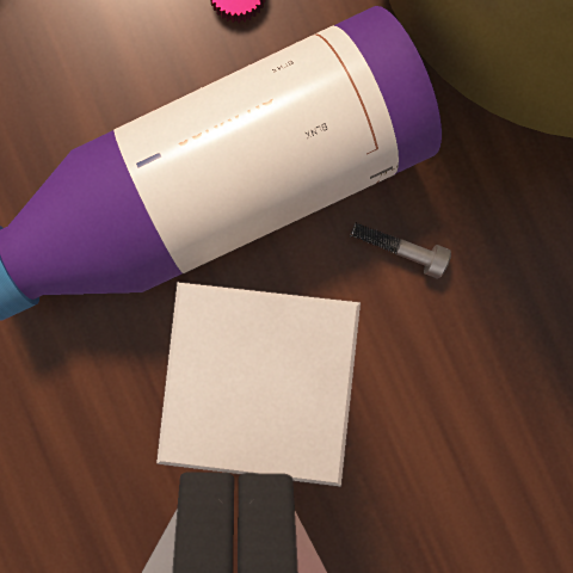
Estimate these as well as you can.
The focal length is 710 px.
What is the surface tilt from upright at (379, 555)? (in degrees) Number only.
90
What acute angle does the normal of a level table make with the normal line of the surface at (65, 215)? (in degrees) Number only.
25
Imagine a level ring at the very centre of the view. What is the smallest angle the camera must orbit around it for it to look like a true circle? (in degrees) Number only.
3
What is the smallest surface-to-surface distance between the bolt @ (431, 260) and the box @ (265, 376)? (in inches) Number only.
1.1
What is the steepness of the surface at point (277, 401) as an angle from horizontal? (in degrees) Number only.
0
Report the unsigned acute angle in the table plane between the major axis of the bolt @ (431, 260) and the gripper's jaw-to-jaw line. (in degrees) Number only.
21
